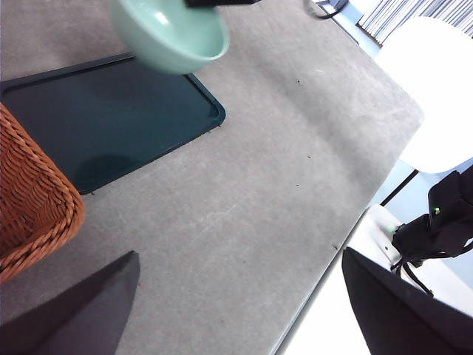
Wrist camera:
Could you tell me how far to the left or right the basket seen at (29, 200) is from the fingers?

19.3 cm to the left

how much further does the gripper need to advance to be level with the tray seen at (111, 126)

approx. 31.2 cm

Along the gripper's forward direction, how far do the fingertips have left to the basket seen at (29, 200)?

approx. 17.3 cm

How far to the left or right of where the gripper is pointing is the tray seen at (111, 126)?

16.5 cm to the left

